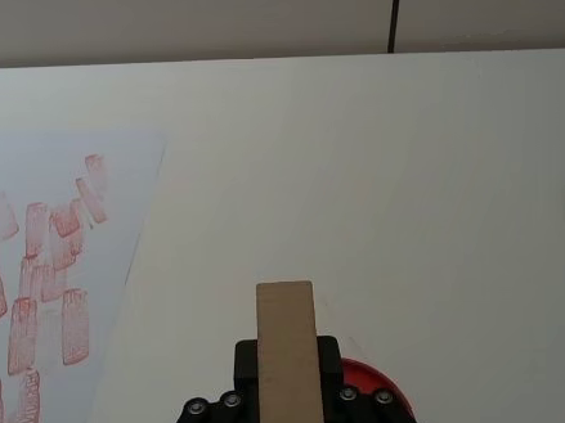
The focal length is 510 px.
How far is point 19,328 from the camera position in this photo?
0.744 feet

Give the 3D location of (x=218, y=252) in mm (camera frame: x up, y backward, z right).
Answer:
(-20, -251, -32)

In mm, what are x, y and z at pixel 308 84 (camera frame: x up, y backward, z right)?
(81, -327, 16)

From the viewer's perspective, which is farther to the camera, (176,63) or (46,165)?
(176,63)

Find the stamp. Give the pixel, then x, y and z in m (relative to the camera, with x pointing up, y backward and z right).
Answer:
(287, 354), at (-0.043, -0.151, 0.002)

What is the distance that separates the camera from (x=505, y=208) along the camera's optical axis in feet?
0.856

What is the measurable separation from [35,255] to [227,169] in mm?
110

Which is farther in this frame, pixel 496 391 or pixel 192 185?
pixel 192 185

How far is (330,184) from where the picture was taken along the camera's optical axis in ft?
0.901

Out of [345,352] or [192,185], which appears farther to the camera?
[192,185]

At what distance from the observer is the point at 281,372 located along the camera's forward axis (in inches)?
5.85

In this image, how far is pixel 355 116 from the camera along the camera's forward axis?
306 mm

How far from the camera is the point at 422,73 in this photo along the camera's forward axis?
32.8 cm

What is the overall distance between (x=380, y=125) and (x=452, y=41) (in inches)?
4.48

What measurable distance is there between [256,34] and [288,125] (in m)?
0.100

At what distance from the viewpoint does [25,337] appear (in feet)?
0.735

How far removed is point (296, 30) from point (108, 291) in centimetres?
22.7

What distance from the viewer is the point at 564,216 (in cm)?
25.7
